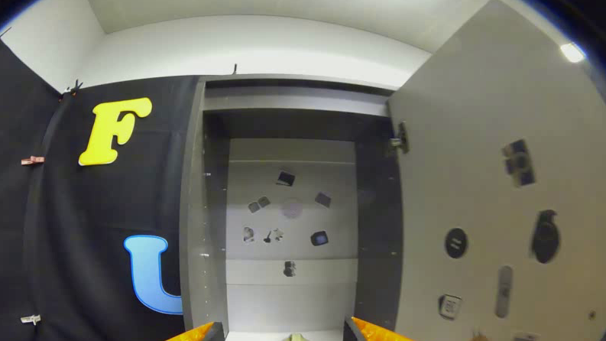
lens-to-point at (328, 267) distance: 604mm
depth at the point at (171, 134): 847mm
far object the point at (463, 121) vs the point at (177, 324): The point at (177, 324)
nearer of the point at (383, 320) and the point at (290, 56): The point at (383, 320)
the point at (222, 226) z distance from camera: 572mm
the point at (383, 320) to the point at (463, 121) dist: 445mm
range the point at (290, 56) to the point at (171, 134): 758mm
